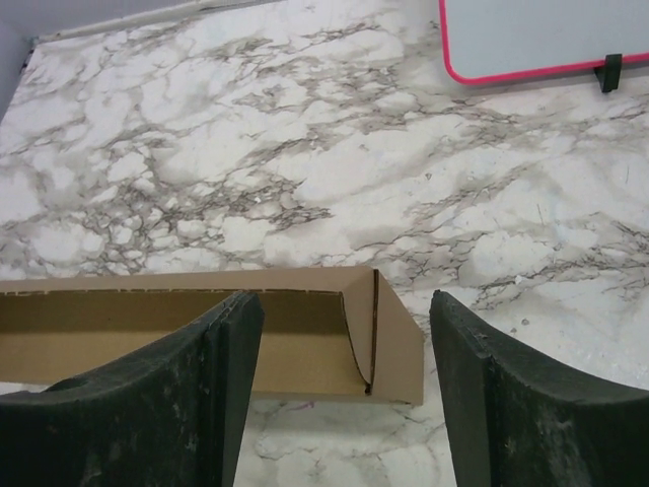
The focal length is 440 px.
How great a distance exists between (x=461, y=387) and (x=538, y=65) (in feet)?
1.33

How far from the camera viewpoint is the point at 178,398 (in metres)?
0.08

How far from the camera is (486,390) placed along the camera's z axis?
3.06 inches

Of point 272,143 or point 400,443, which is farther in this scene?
point 272,143

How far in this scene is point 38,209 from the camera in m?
0.60

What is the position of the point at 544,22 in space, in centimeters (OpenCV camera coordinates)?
(20.2, -20.3, 38.8)

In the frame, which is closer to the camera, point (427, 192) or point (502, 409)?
point (502, 409)

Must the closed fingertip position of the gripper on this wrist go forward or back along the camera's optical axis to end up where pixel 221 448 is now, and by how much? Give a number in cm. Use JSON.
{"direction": "back", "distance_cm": 4.2}

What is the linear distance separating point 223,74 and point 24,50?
45.5 centimetres

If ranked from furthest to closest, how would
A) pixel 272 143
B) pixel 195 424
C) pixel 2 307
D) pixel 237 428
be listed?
pixel 272 143
pixel 2 307
pixel 237 428
pixel 195 424

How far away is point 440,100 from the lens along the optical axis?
1.505 feet

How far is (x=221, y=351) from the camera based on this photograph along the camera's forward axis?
108 mm

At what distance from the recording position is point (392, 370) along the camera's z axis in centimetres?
24.4

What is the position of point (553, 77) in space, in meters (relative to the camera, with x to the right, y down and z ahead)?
(0.231, -0.167, 0.425)

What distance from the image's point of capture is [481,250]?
386 millimetres

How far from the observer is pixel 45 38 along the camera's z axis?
76.9 cm

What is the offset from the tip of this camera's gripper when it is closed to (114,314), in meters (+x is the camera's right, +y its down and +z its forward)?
(-0.125, 0.020, 0.108)

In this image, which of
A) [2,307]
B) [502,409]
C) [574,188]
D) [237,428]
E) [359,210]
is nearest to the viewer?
[502,409]

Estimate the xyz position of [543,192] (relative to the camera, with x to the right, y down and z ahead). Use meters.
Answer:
(0.200, -0.047, 0.386)

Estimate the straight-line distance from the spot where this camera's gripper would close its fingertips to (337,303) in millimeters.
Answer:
66

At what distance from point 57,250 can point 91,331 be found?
35.6 cm

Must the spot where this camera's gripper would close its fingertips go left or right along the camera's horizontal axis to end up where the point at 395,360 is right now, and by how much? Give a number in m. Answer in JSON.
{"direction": "right", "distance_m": 0.035}

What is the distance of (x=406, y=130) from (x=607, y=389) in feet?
1.38

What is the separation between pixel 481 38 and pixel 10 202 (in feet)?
2.05

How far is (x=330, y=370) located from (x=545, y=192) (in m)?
0.29

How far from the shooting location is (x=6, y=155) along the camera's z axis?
26.08 inches

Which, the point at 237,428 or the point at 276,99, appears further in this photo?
the point at 276,99
